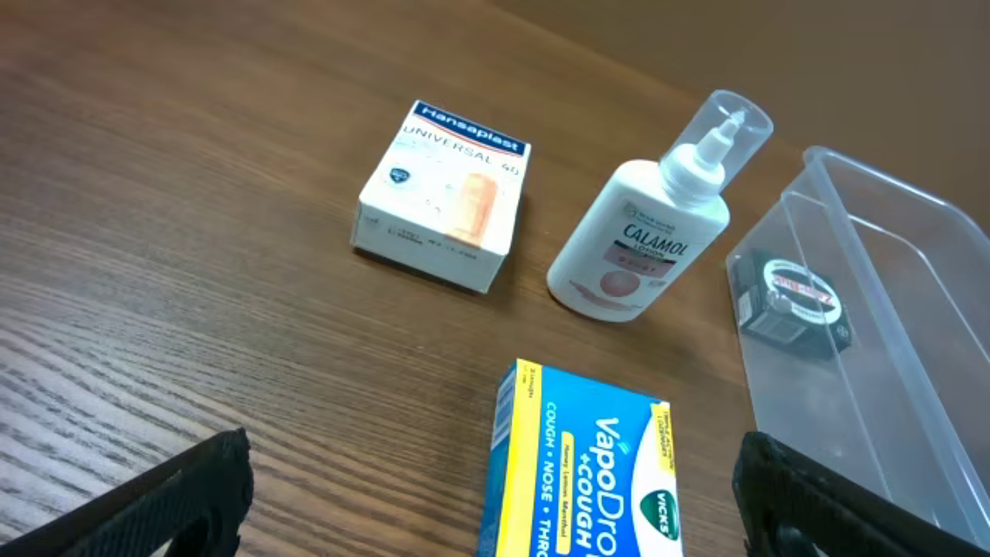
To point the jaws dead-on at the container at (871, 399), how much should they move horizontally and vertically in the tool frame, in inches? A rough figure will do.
7 in to the right / 3 in down
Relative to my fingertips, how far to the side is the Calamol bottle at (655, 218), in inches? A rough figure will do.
3 in to the right
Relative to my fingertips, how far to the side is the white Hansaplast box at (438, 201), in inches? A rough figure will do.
1 in to the left
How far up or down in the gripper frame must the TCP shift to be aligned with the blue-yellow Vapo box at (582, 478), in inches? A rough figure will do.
4 in down
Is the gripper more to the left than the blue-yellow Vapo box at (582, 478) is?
Yep
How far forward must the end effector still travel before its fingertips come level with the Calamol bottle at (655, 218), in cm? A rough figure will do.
16 cm
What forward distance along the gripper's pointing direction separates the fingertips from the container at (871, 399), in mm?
104 mm
